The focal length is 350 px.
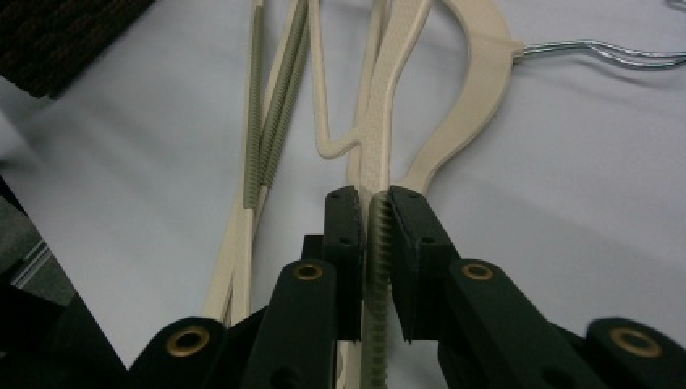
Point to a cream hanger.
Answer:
(381, 132)

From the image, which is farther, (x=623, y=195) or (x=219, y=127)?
(x=219, y=127)

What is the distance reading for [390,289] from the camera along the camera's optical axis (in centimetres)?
9.4

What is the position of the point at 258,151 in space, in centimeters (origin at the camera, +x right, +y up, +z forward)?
(-4.6, 2.3, 19.1)

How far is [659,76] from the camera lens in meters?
0.148

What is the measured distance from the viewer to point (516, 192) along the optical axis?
5.74 inches

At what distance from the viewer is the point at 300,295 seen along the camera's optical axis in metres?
0.064

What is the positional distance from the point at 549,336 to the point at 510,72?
0.488 ft

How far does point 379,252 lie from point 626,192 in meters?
0.107

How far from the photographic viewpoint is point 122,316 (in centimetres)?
18.0

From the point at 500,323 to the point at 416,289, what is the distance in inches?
0.88

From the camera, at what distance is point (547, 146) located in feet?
0.492

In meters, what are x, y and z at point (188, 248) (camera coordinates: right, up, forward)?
(-0.081, -0.029, 0.185)

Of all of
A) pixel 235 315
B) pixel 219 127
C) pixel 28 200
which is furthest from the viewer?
pixel 28 200

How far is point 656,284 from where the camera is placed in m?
0.119

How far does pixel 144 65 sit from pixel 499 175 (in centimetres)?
26.5

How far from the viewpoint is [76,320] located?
30.2 cm

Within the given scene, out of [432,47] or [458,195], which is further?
[432,47]
